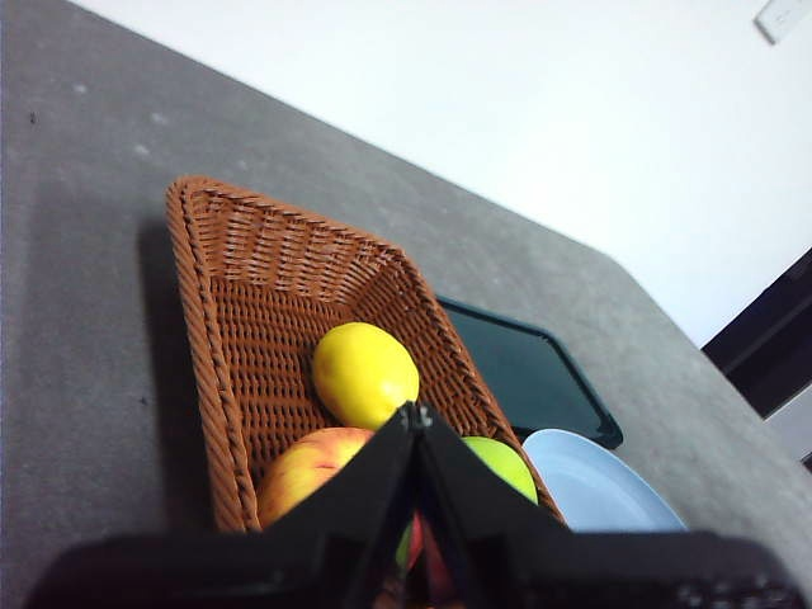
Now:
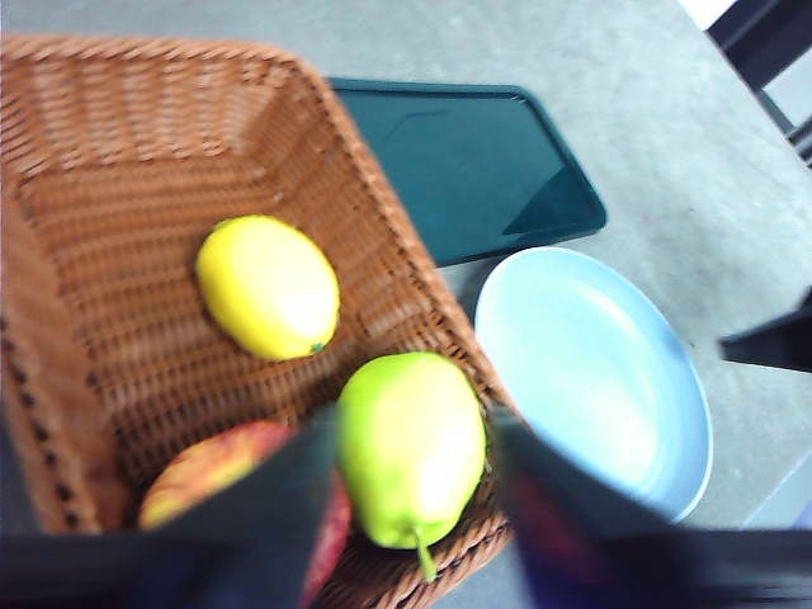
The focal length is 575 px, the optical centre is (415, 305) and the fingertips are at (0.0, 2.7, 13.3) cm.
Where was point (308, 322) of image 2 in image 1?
[399, 393]
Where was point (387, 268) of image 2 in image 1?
[453, 391]
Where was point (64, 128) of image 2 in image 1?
[238, 251]
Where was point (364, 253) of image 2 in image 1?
[434, 380]
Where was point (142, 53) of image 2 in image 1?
[305, 219]
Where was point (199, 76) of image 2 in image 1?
[334, 244]
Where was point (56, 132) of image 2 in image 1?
[232, 252]
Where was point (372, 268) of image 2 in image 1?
[440, 391]
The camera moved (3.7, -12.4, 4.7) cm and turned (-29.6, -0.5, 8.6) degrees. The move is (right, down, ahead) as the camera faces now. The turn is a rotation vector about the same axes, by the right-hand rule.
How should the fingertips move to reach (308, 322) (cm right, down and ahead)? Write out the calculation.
Same point in image 1: (399, 393)
Lens distortion: small
Without the rotation = (399, 393) rotated by (29.6, 0.5, -8.6) degrees = (394, 88)
Shift in y = 88 - 322 = -234 px
Pixels from centre = 88 - 305 = -217 px
Depth = (focal length * move down - pixels from centre * move ahead) / shift = (575 * (-12.4) - (-217) * 4.7) / (-234) = (-7130 - (-1019.9)) / (-234) = -6110.1 / (-234) = 26.1 cm
Right of the camera = (x - centre x) * depth / focal length = (308 - 415) * 26.1 / 575 = -4.9 cm
Down from the camera = (y - centre y) * depth / focal length = (322 - 305) * 26.1 / 575 = 0.8 cm
Offset = (right, down, depth) - fingertips = (-4.9, 0.8, 26.1) - (0.0, 2.7, 13.3) = (-4.9, -1.9, 12.8) cm
If I closed now, would that point be between the fingertips? no
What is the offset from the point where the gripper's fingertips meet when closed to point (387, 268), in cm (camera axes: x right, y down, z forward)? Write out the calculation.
Same point in image 1: (453, 391)
Lens distortion: small
Without the rotation = (453, 391) rotated by (29.6, 0.5, -8.6) degrees = (450, 77)
Shift in y = 77 - 268 = -191 px
Pixels from centre = 77 - 305 = -228 px
Depth = (focal length * move down - pixels from centre * move ahead) / shift = (575 * (-12.4) - (-228) * 4.7) / (-191) = (-7130 - (-1071.6)) / (-191) = -6058.4 / (-191) = 31.7 cm
Right of the camera = (x - centre x) * depth / focal length = (387 - 415) * 31.7 / 575 = -1.5 cm
Down from the camera = (y - centre y) * depth / focal length = (268 - 305) * 31.7 / 575 = -2.0 cm
Offset = (right, down, depth) - fingertips = (-1.5, -2.0, 31.7) - (0.0, 2.7, 13.3) = (-1.5, -4.7, 18.4) cm
If I closed now, would that point be between the fingertips? no
